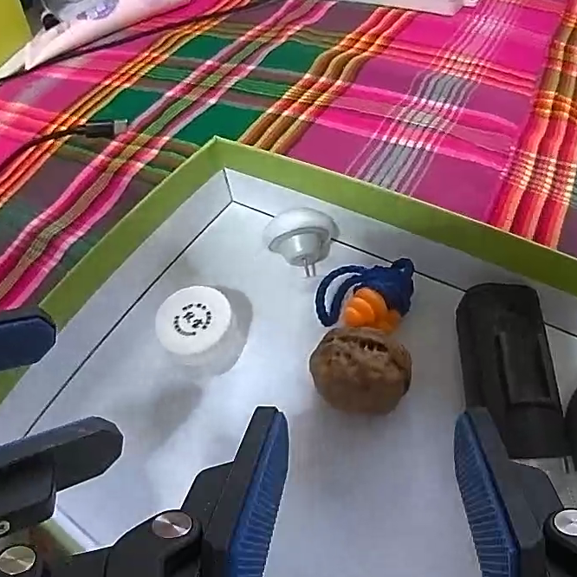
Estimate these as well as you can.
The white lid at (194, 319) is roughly 0.03 metres across.
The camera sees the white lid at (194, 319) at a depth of 0.17 metres.
